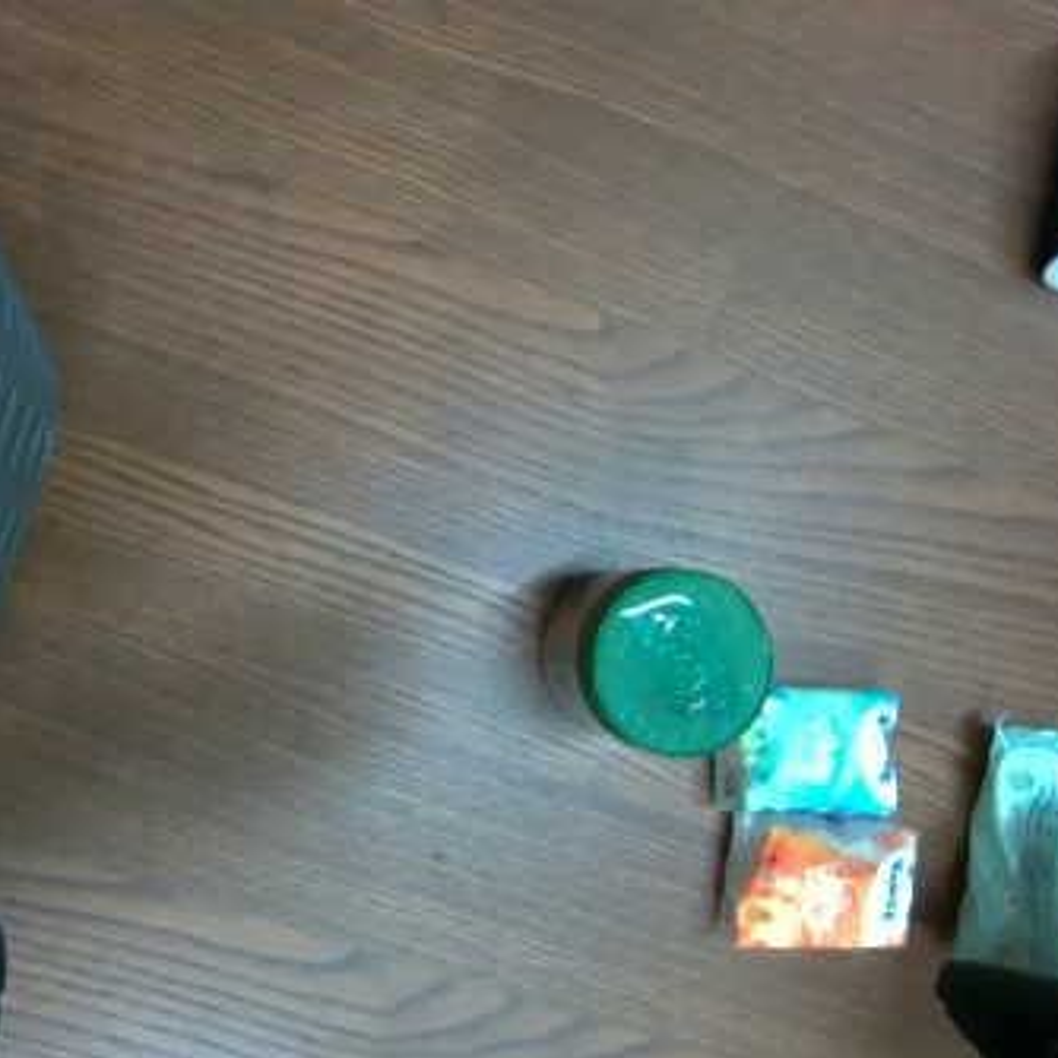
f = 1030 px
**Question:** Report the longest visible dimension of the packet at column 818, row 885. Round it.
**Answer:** 7 cm

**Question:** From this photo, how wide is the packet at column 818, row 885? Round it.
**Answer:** 5 cm

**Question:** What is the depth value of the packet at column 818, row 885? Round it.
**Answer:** 41 cm

